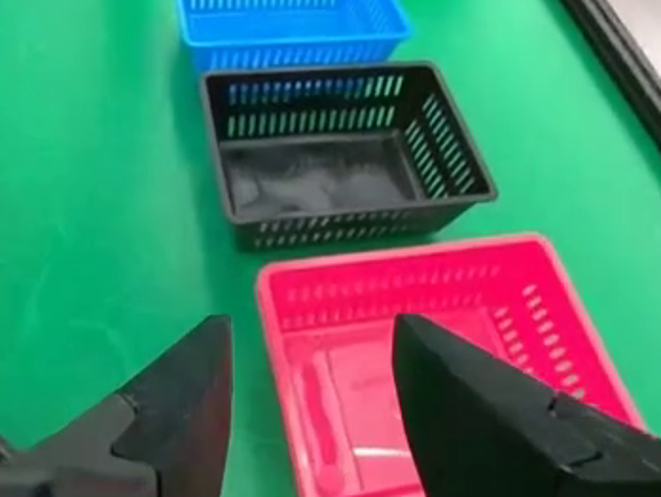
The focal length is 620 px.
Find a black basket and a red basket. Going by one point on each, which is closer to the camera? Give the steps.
Black basket: pixel (345, 152), depth ≈ 40.2 cm
Red basket: pixel (487, 285), depth ≈ 32.1 cm
Comparison: 32.1 < 40.2
Answer: red basket
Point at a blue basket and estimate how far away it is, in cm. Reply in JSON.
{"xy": [285, 0], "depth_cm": 46.9}
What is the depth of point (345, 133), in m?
0.411
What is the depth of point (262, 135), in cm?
39.9
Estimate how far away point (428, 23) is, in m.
0.493
